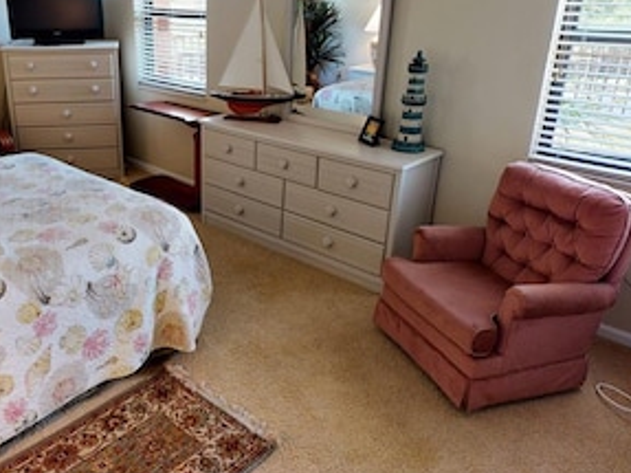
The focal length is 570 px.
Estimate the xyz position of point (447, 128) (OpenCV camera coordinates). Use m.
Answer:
(0.68, -0.59, 3.20)

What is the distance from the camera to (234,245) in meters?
3.64

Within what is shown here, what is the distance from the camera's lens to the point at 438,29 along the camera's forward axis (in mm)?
3056

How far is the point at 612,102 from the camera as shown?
9.06 ft

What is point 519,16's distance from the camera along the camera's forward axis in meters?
2.81

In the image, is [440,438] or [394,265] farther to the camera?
[394,265]

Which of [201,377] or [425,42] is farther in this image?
[425,42]

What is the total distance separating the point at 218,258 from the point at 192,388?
1243mm

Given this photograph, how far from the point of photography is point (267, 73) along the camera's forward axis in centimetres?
364

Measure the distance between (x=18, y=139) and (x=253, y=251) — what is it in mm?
2239

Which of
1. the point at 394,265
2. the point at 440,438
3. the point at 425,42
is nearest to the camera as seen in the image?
the point at 440,438

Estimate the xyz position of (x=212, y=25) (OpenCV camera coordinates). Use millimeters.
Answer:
(-774, -1542, 3984)

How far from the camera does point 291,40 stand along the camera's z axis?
141 inches

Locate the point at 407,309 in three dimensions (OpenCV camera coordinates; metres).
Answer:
(0.37, 0.30, 2.54)

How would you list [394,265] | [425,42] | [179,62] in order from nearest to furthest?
[394,265] < [425,42] < [179,62]

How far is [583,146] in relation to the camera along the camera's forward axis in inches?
114

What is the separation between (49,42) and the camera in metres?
4.22

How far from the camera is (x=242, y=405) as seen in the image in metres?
2.25

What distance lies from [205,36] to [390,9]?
5.11 feet

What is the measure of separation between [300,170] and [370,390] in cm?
138

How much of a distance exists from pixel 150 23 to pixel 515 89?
294cm

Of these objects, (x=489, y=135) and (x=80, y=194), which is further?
(x=489, y=135)

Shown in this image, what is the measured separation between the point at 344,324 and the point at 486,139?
47.6 inches
